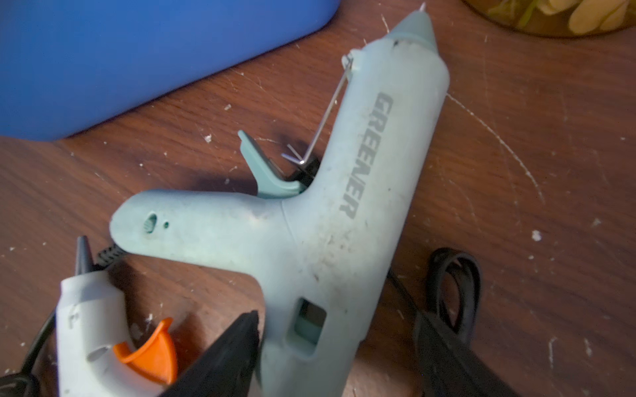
Along the approach direction, how far is the white glue gun at 314,242 past the fingertips?
Answer:
approx. 0.5 cm
How much left-right adjustment before the fingers are lined up with the white glue gun at 314,242?
Answer:
left 1.0 cm
From the camera's perspective on the wrist, up or down to point at the white glue gun at 314,242?
Answer:
up
